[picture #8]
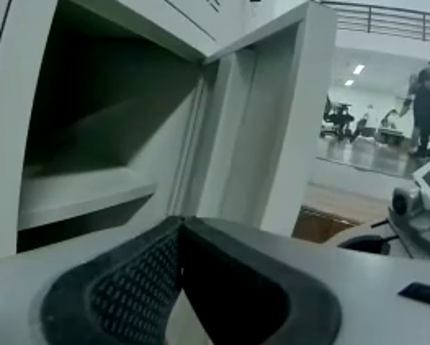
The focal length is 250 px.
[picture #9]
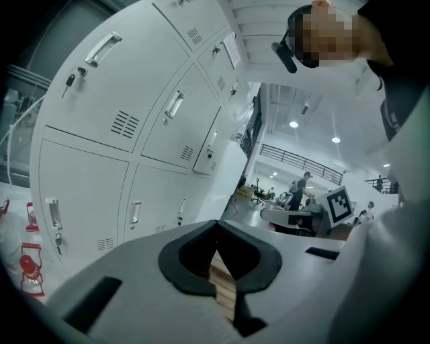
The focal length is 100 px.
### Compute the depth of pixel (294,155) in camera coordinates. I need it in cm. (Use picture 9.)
Pixel (294,155) appears at a camera distance of 494.6 centimeters.

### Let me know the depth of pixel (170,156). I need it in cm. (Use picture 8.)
The distance from the camera to pixel (170,156) is 40.5 centimeters.

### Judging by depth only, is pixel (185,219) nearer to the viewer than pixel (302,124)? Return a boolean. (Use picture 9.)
True

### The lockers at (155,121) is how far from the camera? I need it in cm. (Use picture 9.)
The range from the camera to the lockers at (155,121) is 27.6 centimeters.

